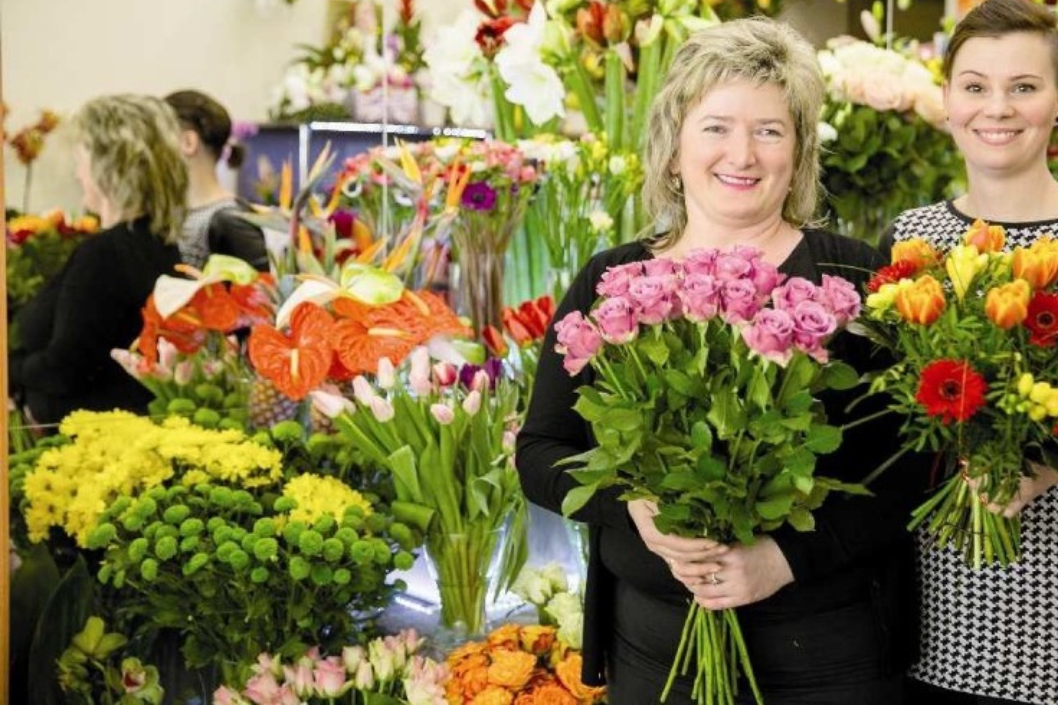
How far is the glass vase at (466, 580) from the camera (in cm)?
229.7
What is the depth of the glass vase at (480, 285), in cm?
262.5
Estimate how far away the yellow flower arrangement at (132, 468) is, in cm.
217.0
